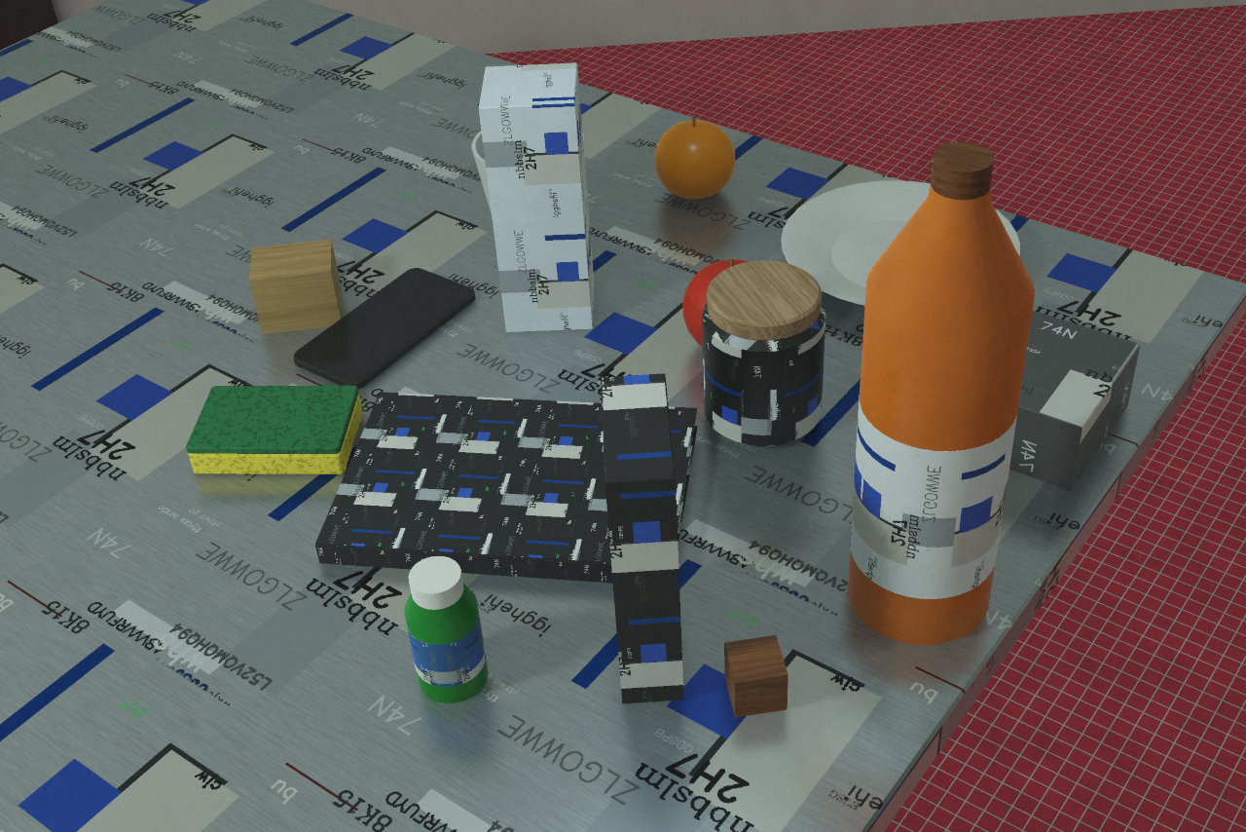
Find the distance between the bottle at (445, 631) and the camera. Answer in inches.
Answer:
34.0
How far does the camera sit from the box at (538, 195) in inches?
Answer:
43.7
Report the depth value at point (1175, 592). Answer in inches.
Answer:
84.3
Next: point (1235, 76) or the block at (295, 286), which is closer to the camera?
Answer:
block at (295, 286)
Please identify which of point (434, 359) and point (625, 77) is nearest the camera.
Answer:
point (434, 359)
